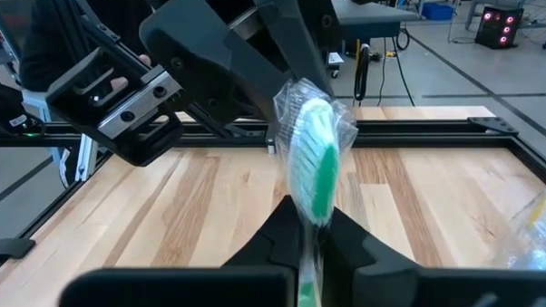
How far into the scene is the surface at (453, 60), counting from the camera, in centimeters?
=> 360.4 centimeters
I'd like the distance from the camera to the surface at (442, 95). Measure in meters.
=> 2.775 meters
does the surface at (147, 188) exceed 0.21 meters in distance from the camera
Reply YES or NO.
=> YES
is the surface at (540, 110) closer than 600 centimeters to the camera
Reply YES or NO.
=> YES
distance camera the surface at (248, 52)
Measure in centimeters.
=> 10.3 centimeters
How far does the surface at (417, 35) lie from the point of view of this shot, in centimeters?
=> 468.1 centimeters
